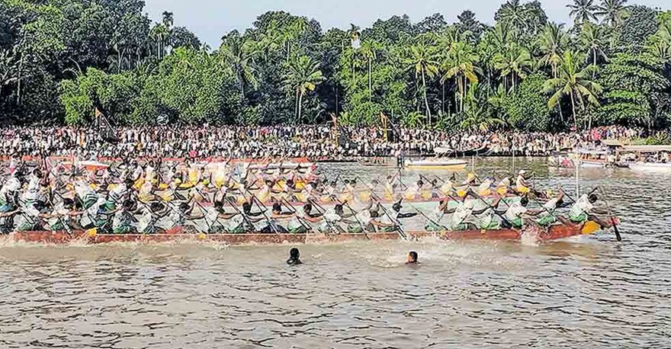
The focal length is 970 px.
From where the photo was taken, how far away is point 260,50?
78.9 meters

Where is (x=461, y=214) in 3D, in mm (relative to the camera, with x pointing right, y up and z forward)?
(3264, -1036, 25081)

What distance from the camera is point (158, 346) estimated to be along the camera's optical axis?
1602 centimetres

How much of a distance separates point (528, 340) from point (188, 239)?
1111 cm

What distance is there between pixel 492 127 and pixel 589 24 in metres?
12.0

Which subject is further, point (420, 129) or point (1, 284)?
point (420, 129)

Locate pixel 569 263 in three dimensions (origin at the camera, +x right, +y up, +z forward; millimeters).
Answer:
(5566, -2116, 23139)

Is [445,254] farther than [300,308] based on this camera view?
Yes

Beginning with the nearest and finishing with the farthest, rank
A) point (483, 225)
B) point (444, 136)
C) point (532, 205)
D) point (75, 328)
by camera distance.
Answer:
1. point (75, 328)
2. point (483, 225)
3. point (532, 205)
4. point (444, 136)

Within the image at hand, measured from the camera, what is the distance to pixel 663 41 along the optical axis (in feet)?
257

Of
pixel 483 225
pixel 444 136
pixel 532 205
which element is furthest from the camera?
pixel 444 136

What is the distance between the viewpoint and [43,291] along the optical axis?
65.9 ft

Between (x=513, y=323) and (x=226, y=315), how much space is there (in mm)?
5298

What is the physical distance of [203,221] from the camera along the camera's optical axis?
2511cm

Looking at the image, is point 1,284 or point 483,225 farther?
point 483,225

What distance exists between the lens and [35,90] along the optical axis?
76.9m

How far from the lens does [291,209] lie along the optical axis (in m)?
26.5

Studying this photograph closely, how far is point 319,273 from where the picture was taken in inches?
859

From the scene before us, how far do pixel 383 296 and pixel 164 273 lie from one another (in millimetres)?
5456

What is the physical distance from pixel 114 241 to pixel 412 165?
3562 centimetres

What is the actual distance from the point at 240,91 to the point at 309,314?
58916 millimetres

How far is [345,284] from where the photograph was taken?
815 inches

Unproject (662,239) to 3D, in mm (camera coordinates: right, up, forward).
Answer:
(9318, -1856, 27698)
